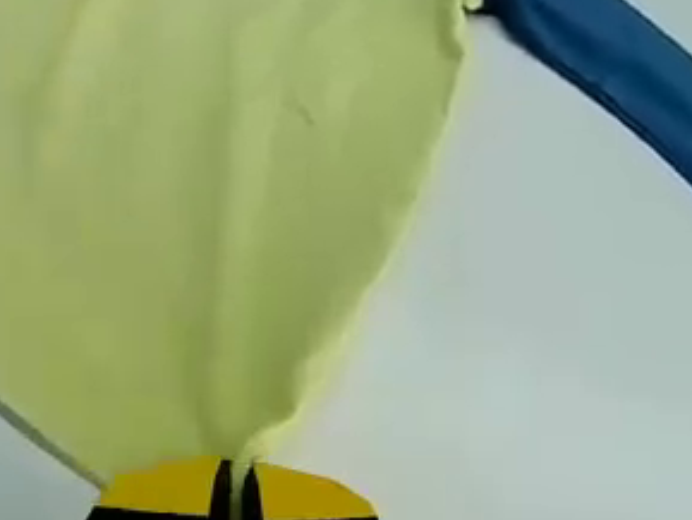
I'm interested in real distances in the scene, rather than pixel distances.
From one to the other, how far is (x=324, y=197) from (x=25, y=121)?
12.0cm

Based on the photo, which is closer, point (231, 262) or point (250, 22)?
point (231, 262)

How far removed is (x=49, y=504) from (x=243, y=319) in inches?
3.01

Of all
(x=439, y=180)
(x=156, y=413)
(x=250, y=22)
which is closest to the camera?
(x=156, y=413)

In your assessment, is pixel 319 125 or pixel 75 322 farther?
pixel 319 125

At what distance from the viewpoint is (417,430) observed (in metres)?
0.134

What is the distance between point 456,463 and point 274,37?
0.559 ft

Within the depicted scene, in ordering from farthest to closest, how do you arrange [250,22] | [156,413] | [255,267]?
1. [250,22]
2. [255,267]
3. [156,413]

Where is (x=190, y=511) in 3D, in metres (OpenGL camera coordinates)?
(-0.025, -0.046, -0.080)

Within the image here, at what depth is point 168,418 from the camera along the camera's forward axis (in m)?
0.124

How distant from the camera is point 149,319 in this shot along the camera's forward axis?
5.31 inches

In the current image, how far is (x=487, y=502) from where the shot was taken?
0.416 ft

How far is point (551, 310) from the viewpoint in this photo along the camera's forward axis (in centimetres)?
15.6

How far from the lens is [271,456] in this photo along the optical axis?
4.88 inches

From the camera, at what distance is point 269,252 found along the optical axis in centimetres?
14.9

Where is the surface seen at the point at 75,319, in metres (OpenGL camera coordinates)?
(-0.078, -0.019, -0.131)

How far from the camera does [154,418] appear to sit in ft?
0.404

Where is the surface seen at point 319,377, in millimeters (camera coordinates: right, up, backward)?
(-6, -31, -134)

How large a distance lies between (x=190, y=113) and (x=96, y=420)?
0.110 m

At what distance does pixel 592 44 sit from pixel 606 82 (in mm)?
23

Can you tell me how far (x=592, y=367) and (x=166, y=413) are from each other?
5.13 inches

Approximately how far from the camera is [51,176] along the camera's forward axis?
0.151 metres

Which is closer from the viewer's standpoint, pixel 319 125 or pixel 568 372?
pixel 568 372
